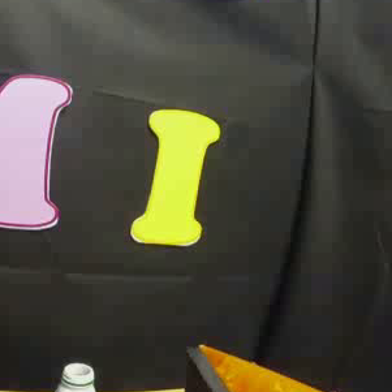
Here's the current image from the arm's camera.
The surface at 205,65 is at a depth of 87.3 centimeters.
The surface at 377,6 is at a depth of 89.7 centimeters.
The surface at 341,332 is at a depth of 91.4 centimeters.
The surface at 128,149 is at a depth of 80.3 centimeters.
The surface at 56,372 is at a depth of 76.4 centimeters.
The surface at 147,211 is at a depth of 83.4 centimeters.
